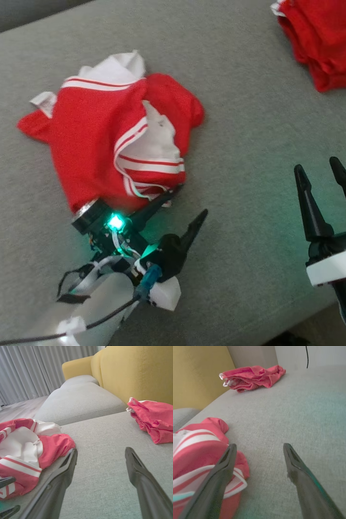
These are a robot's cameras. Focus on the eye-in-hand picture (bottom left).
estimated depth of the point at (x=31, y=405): 2.86 m.
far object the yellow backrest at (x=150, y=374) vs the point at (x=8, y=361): The point at (x=8, y=361).
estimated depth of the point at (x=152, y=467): 0.19 m.
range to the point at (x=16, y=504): 0.19 m.
